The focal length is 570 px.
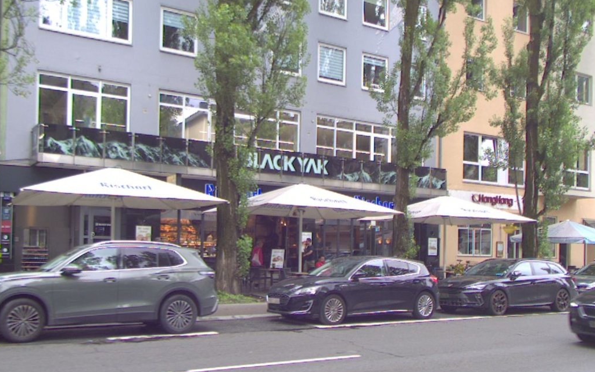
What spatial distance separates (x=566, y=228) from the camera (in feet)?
83.6

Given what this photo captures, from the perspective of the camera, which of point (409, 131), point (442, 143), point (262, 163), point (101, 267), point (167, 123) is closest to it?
point (101, 267)

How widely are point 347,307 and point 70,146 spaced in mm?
11231

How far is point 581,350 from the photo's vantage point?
8717 millimetres

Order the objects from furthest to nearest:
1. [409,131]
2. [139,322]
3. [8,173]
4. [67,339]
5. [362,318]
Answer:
[409,131]
[8,173]
[362,318]
[139,322]
[67,339]

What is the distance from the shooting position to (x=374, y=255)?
28842mm

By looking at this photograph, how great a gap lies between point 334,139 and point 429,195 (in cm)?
1009

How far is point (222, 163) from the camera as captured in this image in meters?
17.0

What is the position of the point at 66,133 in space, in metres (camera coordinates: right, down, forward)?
(-7.64, -1.64, 18.60)

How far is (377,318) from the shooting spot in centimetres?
1262

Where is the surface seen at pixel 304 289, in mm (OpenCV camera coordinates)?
(127, 2069, 11753)

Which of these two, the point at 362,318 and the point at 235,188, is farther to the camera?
the point at 235,188

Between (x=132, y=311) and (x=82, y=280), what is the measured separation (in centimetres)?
102

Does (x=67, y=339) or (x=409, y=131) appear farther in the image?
(x=409, y=131)

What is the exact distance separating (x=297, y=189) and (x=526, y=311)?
761 cm

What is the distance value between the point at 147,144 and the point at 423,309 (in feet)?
37.2

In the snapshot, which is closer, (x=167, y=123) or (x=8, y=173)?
(x=8, y=173)

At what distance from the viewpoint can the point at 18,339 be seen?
8.70 m

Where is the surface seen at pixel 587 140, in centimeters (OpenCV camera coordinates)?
(1448, -211, 3020)

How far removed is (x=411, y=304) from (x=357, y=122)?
15691 mm

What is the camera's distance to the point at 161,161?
2032 centimetres

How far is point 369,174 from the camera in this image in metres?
25.3

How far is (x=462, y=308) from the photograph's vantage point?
14.9 meters
